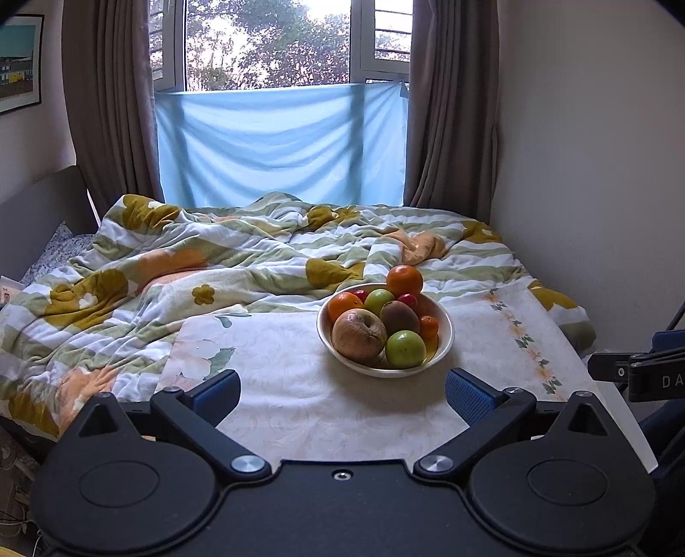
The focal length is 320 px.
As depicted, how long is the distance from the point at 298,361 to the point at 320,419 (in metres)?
0.10

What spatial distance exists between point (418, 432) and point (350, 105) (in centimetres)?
150.5

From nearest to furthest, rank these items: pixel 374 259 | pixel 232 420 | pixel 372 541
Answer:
pixel 372 541
pixel 232 420
pixel 374 259

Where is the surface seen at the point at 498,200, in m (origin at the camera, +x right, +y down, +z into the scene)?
(0.748, -0.473, 1.356)

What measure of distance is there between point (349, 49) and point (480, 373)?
1559mm

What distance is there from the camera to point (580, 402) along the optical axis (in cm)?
7.6

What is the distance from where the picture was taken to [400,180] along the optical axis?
1624 mm

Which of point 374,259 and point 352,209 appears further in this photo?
point 352,209

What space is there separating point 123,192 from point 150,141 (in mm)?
284

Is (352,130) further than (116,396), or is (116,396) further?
(352,130)

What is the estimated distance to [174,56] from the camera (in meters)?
1.07

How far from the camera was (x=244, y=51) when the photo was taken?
115.2cm

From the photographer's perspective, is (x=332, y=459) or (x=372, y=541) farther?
(x=332, y=459)

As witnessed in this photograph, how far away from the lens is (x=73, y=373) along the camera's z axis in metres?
0.58

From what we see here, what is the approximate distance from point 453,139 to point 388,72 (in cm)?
46.8

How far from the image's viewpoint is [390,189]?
1.65m

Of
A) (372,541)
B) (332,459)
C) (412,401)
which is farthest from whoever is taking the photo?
(412,401)

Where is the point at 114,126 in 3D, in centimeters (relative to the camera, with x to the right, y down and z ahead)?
(-105.9, -79.9, 103.1)

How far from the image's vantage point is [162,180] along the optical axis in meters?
1.39

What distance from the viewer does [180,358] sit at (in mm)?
421

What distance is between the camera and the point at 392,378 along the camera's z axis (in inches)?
16.08

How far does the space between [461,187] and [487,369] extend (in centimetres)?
131.7

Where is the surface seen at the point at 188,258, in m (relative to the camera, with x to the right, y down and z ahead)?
(-0.485, -0.129, 0.919)
